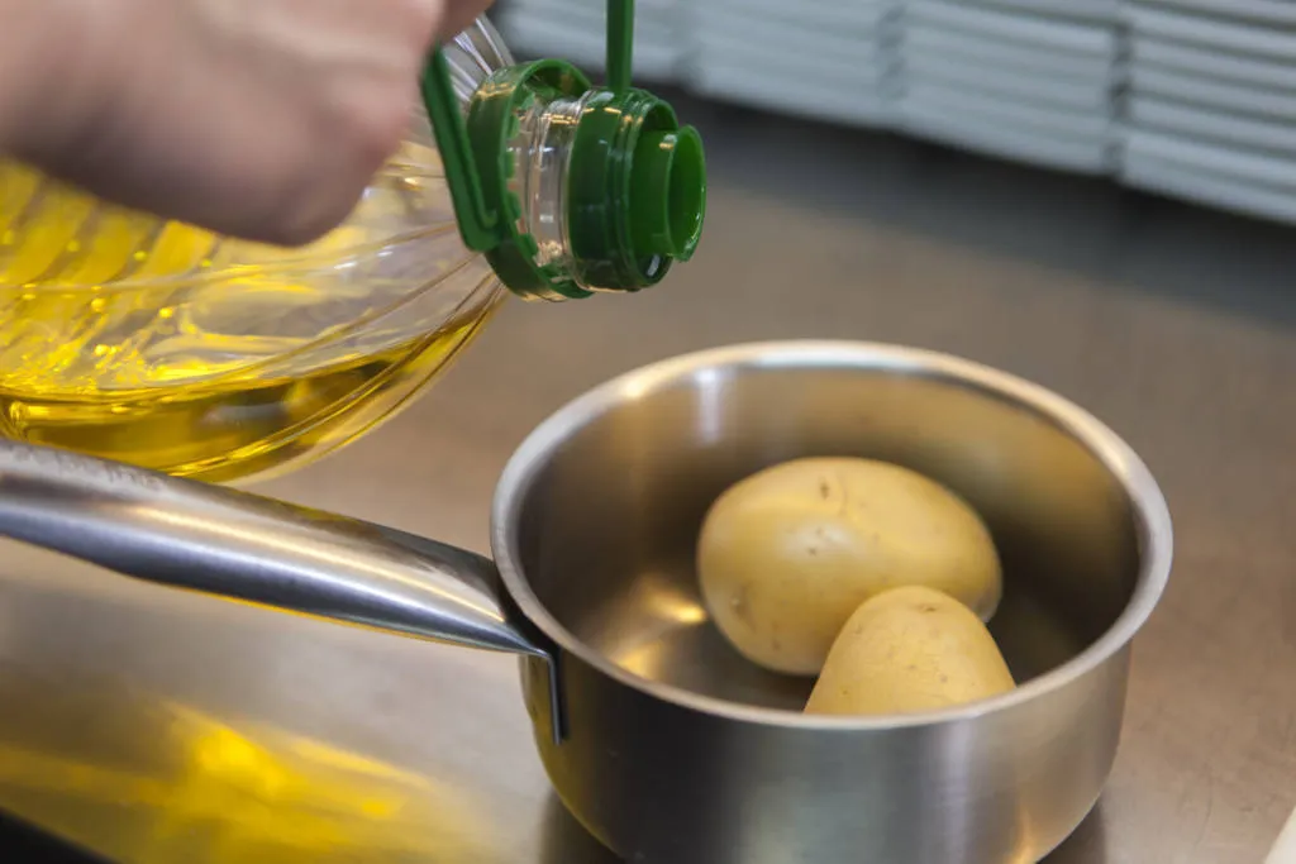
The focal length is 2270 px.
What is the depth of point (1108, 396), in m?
0.676
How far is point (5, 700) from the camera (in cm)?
56.8
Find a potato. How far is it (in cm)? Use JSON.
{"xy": [832, 553], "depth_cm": 53.2}
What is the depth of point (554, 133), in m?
0.460
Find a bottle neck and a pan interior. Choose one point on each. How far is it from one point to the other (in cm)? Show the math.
Bottle neck: pixel (548, 182), depth: about 46.1 cm
Pan interior: pixel (775, 418), depth: about 57.3 cm
Offset across the image: about 7.0 cm
Depth offset = 57.3 - 46.1 = 11.2 cm
Total distance = sqrt(offset across the image^2 + depth offset^2) = sqrt(7.0^2 + 11.2^2) = 13.2 cm
